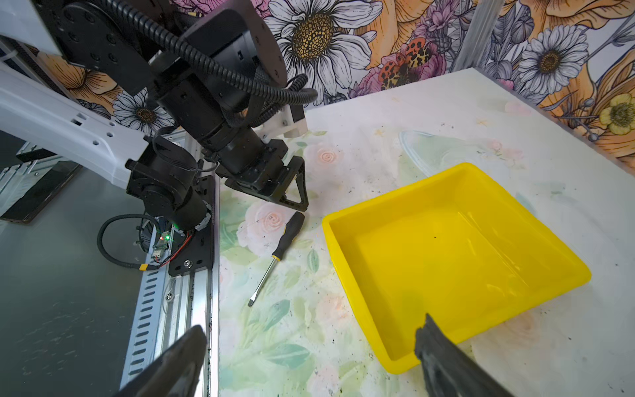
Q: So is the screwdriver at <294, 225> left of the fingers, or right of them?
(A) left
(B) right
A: A
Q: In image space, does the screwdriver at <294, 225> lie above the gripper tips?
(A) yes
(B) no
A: A
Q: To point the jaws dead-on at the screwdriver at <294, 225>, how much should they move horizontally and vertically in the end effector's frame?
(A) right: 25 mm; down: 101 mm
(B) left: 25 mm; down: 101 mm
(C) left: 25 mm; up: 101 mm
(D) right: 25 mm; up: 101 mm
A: B
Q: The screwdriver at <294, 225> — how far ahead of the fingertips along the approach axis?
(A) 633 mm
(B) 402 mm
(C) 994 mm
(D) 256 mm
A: D
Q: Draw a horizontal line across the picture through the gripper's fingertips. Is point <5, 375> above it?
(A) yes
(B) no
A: B
